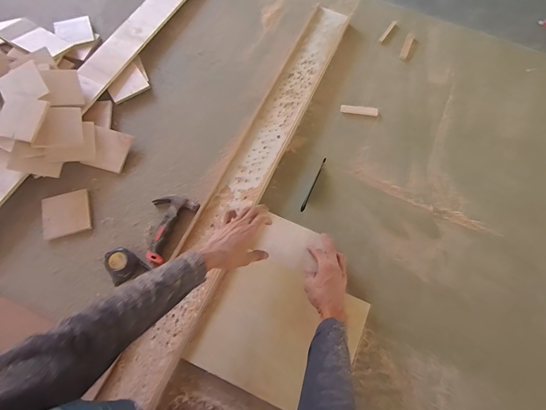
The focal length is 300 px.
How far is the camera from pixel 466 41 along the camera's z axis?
89.4 cm

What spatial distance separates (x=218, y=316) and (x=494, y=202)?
26.69 inches

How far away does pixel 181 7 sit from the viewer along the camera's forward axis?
35.18 inches

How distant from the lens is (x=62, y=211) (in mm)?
685

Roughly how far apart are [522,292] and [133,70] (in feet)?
3.555

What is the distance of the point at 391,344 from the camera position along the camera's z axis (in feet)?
2.025

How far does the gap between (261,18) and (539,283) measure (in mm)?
986

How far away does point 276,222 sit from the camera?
680mm

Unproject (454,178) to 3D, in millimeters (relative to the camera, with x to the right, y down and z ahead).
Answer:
(451, -67, 742)

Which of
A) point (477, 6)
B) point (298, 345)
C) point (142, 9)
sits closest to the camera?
point (298, 345)

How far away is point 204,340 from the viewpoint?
0.592m

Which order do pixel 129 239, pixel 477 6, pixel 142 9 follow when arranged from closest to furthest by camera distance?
pixel 129 239, pixel 142 9, pixel 477 6

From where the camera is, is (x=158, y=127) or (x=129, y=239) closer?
(x=129, y=239)

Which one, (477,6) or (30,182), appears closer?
(30,182)

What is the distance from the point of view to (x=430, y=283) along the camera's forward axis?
2.154 ft

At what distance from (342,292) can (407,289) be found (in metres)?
0.173

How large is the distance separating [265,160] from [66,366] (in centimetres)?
53.5

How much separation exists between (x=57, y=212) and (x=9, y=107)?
25.5 cm

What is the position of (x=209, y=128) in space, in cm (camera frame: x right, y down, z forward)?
(-16.4, -19.9, 77.4)

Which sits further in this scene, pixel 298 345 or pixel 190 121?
pixel 190 121

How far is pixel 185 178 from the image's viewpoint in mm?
730

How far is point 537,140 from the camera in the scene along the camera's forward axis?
0.807 metres

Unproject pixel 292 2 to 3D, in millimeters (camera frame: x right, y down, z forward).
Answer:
(60, -625, 923)
